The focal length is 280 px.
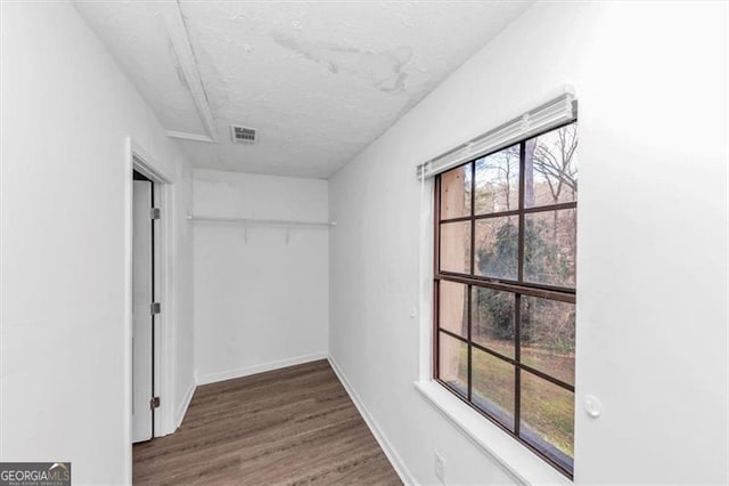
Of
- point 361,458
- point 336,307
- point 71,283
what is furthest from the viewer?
point 336,307

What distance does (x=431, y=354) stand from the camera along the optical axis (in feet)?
5.71

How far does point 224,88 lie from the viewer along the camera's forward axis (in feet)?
5.10

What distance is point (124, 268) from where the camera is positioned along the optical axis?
1.44 meters

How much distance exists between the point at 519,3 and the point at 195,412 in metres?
3.61

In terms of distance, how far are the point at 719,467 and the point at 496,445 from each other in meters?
0.73

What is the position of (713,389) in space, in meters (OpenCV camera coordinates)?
(0.79, 0.33, 0.64)

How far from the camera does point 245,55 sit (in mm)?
1286

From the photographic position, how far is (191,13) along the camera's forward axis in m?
1.05

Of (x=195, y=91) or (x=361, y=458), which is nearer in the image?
(x=195, y=91)

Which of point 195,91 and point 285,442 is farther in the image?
point 285,442

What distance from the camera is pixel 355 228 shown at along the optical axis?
2793 millimetres

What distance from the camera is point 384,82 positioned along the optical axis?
1.51m

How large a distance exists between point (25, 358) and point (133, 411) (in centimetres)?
187

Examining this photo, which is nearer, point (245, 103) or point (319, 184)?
point (245, 103)

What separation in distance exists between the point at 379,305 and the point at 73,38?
2131 mm

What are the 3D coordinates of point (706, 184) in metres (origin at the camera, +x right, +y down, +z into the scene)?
(0.79, -0.14, 0.65)

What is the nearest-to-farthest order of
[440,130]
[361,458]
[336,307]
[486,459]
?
[486,459] < [440,130] < [361,458] < [336,307]

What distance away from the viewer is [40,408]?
90cm

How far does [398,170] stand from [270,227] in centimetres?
209

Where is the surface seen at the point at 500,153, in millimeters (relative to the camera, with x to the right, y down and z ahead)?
(646, -424, 1334)

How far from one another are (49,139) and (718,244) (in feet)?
6.23

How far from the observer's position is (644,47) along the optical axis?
75 centimetres
